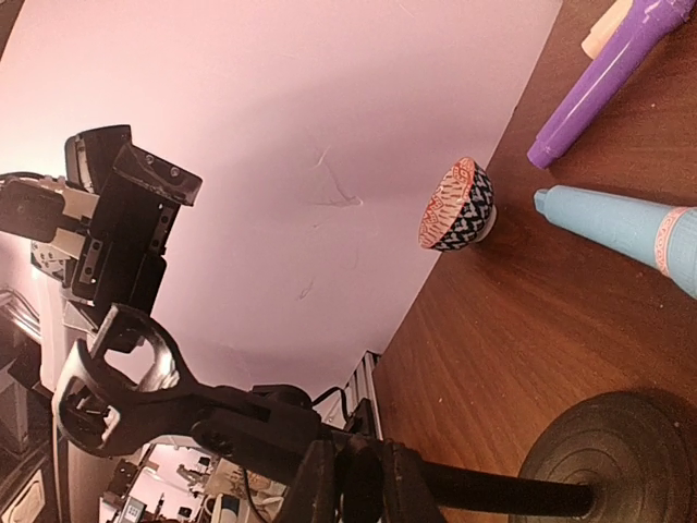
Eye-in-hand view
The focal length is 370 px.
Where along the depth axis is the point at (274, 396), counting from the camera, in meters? 0.39
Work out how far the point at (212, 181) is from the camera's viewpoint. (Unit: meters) 0.54
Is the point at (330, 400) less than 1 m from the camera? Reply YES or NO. YES
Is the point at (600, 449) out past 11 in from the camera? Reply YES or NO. NO
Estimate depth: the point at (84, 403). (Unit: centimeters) 10
